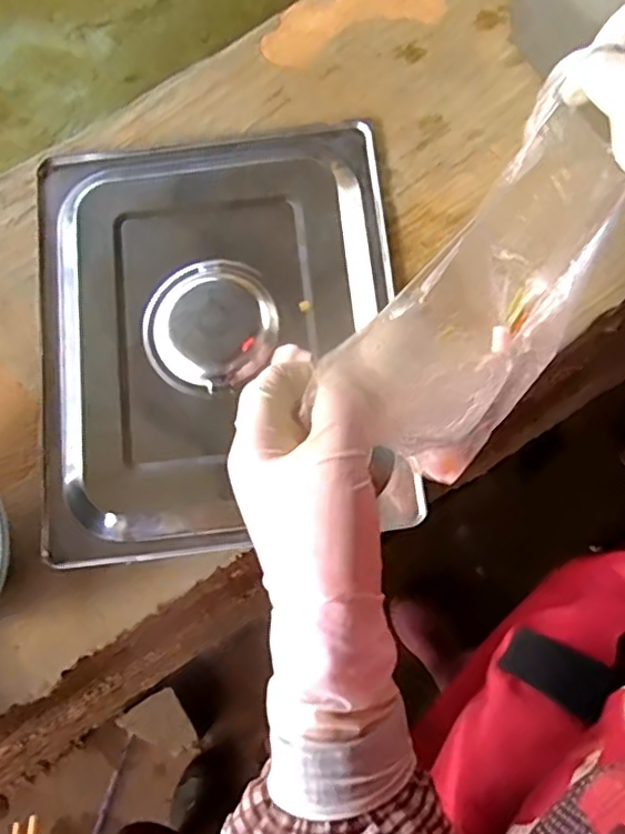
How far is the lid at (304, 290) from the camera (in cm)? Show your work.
Edge pixels: (214, 141), (214, 549)
Actual span ≈ 29.9 cm
Span in the image = 549 - 141 = 408 px
Focal length ≈ 650 px
Depth = focal length · actual span / span in the image = 650 · 29.9 / 408 = 47.6 cm
